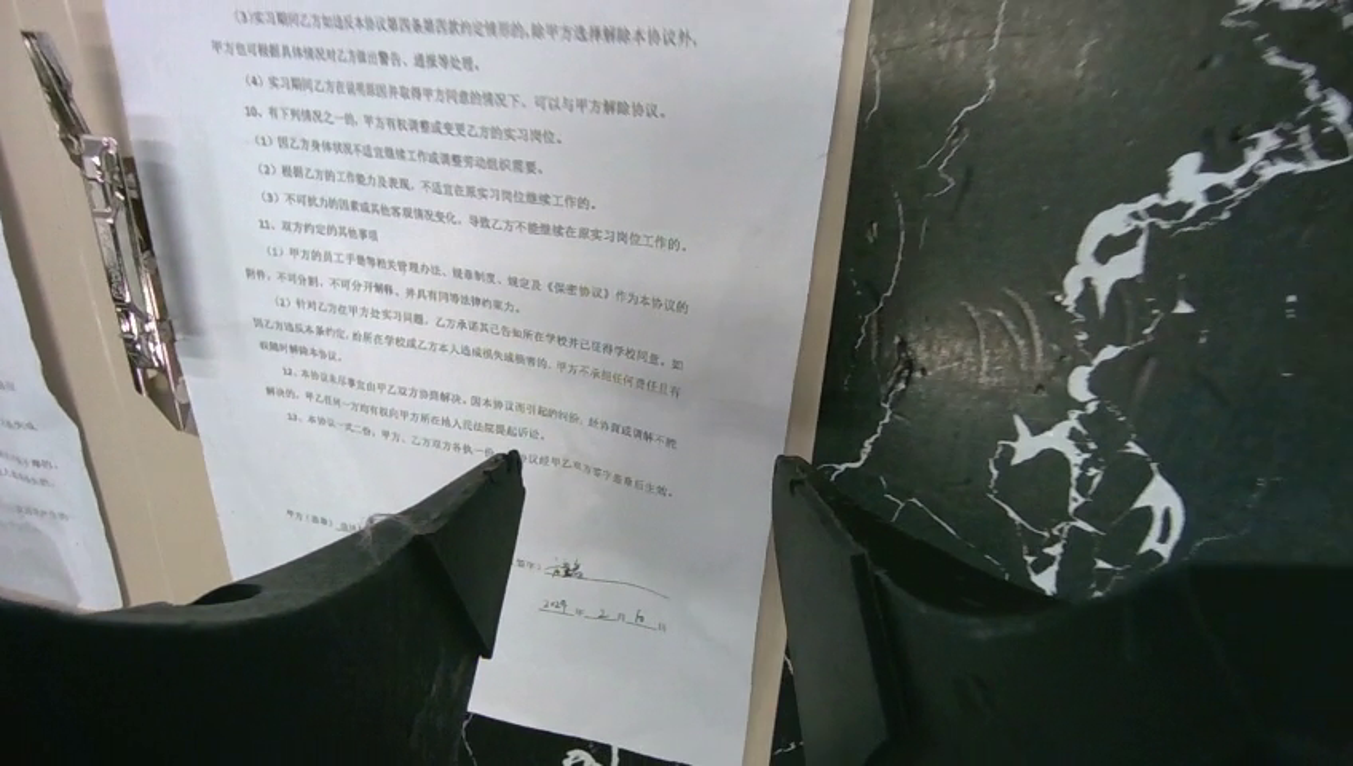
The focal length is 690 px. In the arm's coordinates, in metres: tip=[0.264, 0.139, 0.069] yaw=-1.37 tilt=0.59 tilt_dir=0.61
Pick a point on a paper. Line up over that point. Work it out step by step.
Paper: pixel (485, 192)
Where the gripper would land: (698, 388)
Gap right in the image: about -0.061 m
Gap up in the image: about 0.054 m
Image right, in the arm's axes = (cos(yaw), sin(yaw)) = (cos(-1.37), sin(-1.37)) = (0.199, -0.980)
Image up, in the arm's axes = (-sin(yaw), cos(yaw)) = (0.980, 0.199)
Move = gap right * image right + gap up * image up = -0.061 * (0.199, -0.980) + 0.054 * (0.980, 0.199) = (0.041, 0.071) m
Target = tip + move = (0.264, 0.139) + (0.041, 0.071) = (0.305, 0.210) m
Length of the move = sqrt(0.041^2 + 0.071^2) = 0.082 m
Lined up before moving (within 0.02 m)? 0.082 >= 0.02, so no
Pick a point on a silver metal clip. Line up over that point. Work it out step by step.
Silver metal clip: pixel (96, 155)
Where the gripper would land: (698, 388)
Gap right in the image: about -0.167 m
Gap up in the image: about 0.065 m
Image right, in the arm's axes = (cos(yaw), sin(yaw)) = (cos(-1.37), sin(-1.37)) = (0.199, -0.980)
Image up, in the arm's axes = (-sin(yaw), cos(yaw)) = (0.980, 0.199)
Move = gap right * image right + gap up * image up = -0.167 * (0.199, -0.980) + 0.065 * (0.980, 0.199) = (0.030, 0.177) m
Target = tip + move = (0.264, 0.139) + (0.030, 0.177) = (0.294, 0.316) m
Length of the move = sqrt(0.030^2 + 0.177^2) = 0.180 m
Lined up before moving (within 0.02 m)? 0.180 >= 0.02, so no
